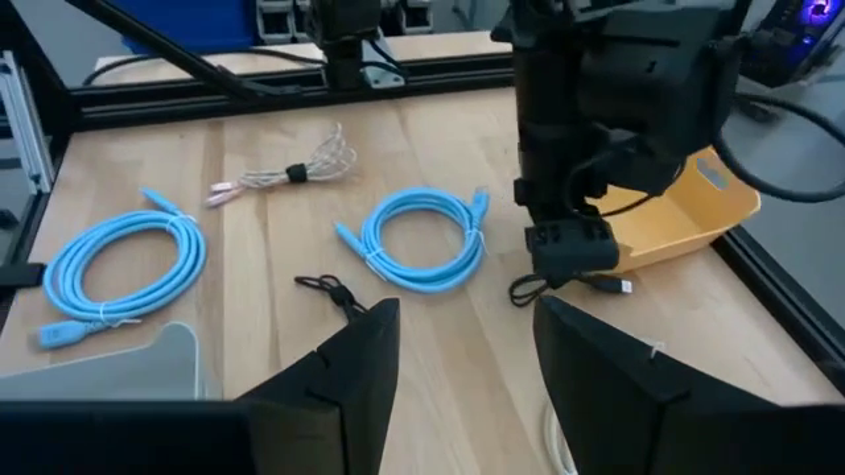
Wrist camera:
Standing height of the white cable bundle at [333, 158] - 18mm
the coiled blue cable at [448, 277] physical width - 152mm
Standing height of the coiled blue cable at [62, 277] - 19mm
